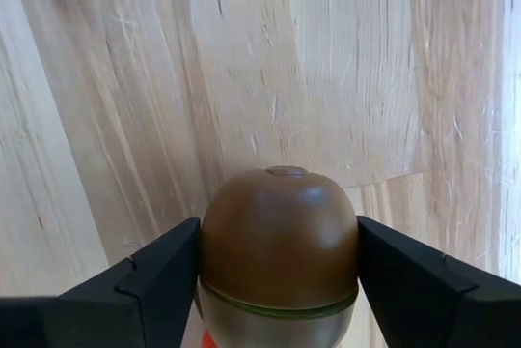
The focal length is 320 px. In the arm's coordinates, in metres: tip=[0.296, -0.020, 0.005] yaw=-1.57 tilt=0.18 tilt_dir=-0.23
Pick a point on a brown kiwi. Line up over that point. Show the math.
Brown kiwi: pixel (280, 246)
Going straight down, the gripper lands at: (281, 228)
Error right in the image ≈ -0.004 m
Error up in the image ≈ 0.005 m (measured parallel to the ground, though from here the point appears below the landing spot)
Image right, in the arm's axes = (cos(yaw), sin(yaw)) = (cos(-1.57), sin(-1.57)) = (0.001, -1.000)
Image up, in the arm's axes = (-sin(yaw), cos(yaw)) = (1.000, 0.001)
Move = error right * image right + error up * image up = -0.004 * (0.001, -1.000) + 0.005 * (1.000, 0.001) = (0.005, 0.004) m
Goal = tip + move = (0.296, -0.020) + (0.005, 0.004) = (0.301, -0.016) m
Length of the move = sqrt(0.005^2 + 0.004^2) = 0.006 m
Lined up before moving (within 0.02 m)? 0.006 < 0.02, so yes
